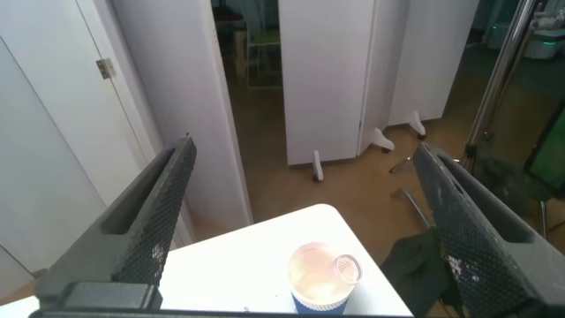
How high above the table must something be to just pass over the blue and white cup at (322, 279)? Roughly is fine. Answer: 95 mm
